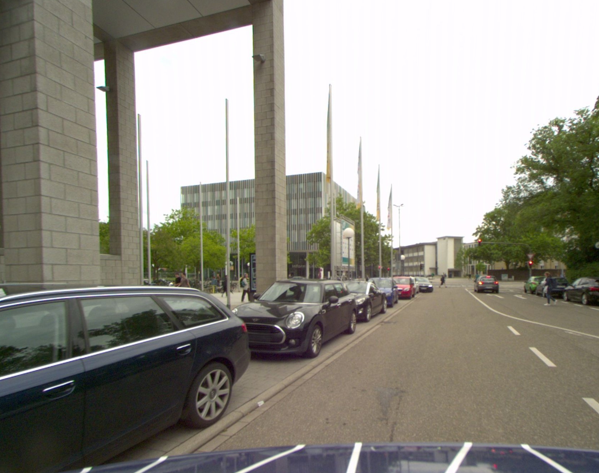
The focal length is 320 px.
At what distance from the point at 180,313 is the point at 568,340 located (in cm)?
847

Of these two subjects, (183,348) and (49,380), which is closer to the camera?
(49,380)

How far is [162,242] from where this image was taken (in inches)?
1359

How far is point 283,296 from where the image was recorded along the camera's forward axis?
316 inches

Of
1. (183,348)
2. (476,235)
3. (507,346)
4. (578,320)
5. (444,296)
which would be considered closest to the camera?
(183,348)

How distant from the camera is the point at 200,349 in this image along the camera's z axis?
11.2 ft

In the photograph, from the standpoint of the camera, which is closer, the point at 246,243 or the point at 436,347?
the point at 436,347

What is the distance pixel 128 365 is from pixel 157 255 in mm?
32511

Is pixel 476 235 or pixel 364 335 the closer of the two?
pixel 364 335

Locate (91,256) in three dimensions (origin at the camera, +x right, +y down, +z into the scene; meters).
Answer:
(-2.66, 0.30, 4.87)

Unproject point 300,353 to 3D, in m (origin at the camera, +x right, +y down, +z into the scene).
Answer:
(0.04, 2.01, 5.47)

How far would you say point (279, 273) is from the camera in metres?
9.34

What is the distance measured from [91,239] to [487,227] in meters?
79.3

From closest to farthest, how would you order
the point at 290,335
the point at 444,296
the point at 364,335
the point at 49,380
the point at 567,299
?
the point at 49,380 < the point at 290,335 < the point at 364,335 < the point at 567,299 < the point at 444,296

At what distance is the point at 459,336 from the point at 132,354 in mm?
7635

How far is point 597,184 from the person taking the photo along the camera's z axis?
22104mm

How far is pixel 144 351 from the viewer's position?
3288mm

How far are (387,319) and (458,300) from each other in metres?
9.52

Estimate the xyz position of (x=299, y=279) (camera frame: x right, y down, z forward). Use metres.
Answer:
(0.56, 8.32, 62.33)

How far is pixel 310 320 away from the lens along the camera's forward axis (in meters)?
5.87

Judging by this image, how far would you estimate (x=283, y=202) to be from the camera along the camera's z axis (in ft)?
32.2

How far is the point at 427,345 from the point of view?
7.04 meters

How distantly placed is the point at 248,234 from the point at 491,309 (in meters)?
39.9
